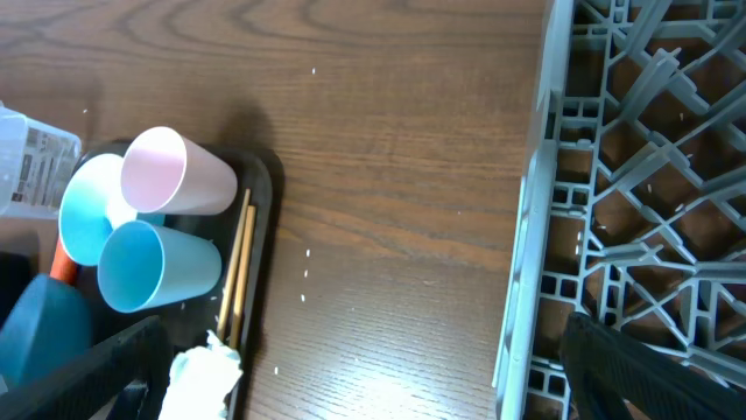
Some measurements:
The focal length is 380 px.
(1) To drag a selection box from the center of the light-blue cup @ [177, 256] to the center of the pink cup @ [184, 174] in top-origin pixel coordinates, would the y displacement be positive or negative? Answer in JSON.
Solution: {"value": "negative"}
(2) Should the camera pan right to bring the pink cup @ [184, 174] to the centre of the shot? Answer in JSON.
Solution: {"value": "no"}
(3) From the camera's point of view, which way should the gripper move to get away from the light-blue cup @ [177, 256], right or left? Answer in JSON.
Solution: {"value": "right"}
